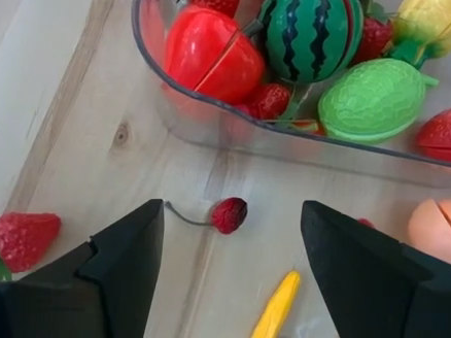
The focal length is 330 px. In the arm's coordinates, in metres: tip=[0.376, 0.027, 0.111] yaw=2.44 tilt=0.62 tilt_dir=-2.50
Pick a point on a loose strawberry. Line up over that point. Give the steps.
Loose strawberry: pixel (24, 237)
Going straight down, the gripper lands at: (194, 226)
Error right in the picture ≈ -0.091 m
Error up in the picture ≈ -0.007 m
Picture right, in the arm's axes = (cos(yaw), sin(yaw)) = (cos(2.44), sin(2.44)) = (-0.764, 0.645)
Picture up, in the arm's axes = (-sin(yaw), cos(yaw)) = (-0.645, -0.764)
Move = error right * picture right + error up * picture up = -0.091 * (-0.764, 0.645) + (-0.007) * (-0.645, -0.764) = (0.074, -0.053) m
Goal = tip + move = (0.376, 0.027) + (0.074, -0.053) = (0.450, -0.026) m
Distance to move = sqrt(0.074^2 + (-0.053)^2) = 0.091 m
Lined up before the move (within 0.02 m)? 0.091 >= 0.02, so no
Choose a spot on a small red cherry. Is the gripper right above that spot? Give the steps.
Small red cherry: pixel (230, 214)
Going straight down, the gripper lands at: (194, 226)
Error right in the picture ≈ 0.018 m
Error up in the picture ≈ 0.006 m
Picture right, in the arm's axes = (cos(yaw), sin(yaw)) = (cos(2.44), sin(2.44)) = (-0.764, 0.645)
Picture up, in the arm's axes = (-sin(yaw), cos(yaw)) = (-0.645, -0.764)
Move = error right * picture right + error up * picture up = 0.018 * (-0.764, 0.645) + 0.006 * (-0.645, -0.764) = (-0.018, 0.007) m
Goal = tip + move = (0.376, 0.027) + (-0.018, 0.007) = (0.358, 0.034) m
Distance to move = sqrt((-0.018)^2 + 0.007^2) = 0.019 m
Lined up (within 0.02 m)? 0.019 < 0.02, so yes
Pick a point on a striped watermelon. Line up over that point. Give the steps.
Striped watermelon: pixel (310, 29)
Going straight down, the gripper lands at: (194, 226)
Error right in the picture ≈ 0.052 m
Error up in the picture ≈ 0.099 m
Picture right, in the arm's axes = (cos(yaw), sin(yaw)) = (cos(2.44), sin(2.44)) = (-0.764, 0.645)
Picture up, in the arm's axes = (-sin(yaw), cos(yaw)) = (-0.645, -0.764)
Move = error right * picture right + error up * picture up = 0.052 * (-0.764, 0.645) + 0.099 * (-0.645, -0.764) = (-0.104, -0.042) m
Goal = tip + move = (0.376, 0.027) + (-0.104, -0.042) = (0.272, -0.015) m
Distance to move = sqrt((-0.104)^2 + (-0.042)^2) = 0.112 m
Lined up before the move (within 0.02 m)? 0.112 >= 0.02, so no
